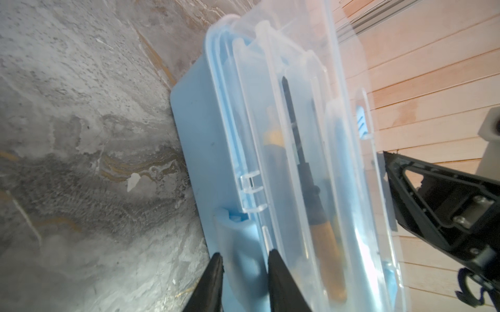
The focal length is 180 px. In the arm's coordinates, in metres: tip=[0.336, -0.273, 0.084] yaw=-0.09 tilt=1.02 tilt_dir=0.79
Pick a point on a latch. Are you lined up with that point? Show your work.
Latch: pixel (254, 191)
Going straight down, the gripper lands at: (243, 262)
Offset right in the image ~ 0.002 m
Offset up in the image ~ 0.034 m
Image right, in the arm's axes = (cos(yaw), sin(yaw)) = (cos(-0.09), sin(-0.09)) = (0.996, -0.090)
Image up, in the arm's axes = (-sin(yaw), cos(yaw)) = (0.090, 0.996)
Move = offset right * image right + offset up * image up = 0.002 * (0.996, -0.090) + 0.034 * (0.090, 0.996) = (0.005, 0.034) m
New position = tip + move = (0.336, -0.273) + (0.005, 0.034) = (0.341, -0.239) m
Distance to move = sqrt(0.005**2 + 0.034**2) = 0.034 m
Lined up (within 0.02 m)? 0.034 >= 0.02, so no
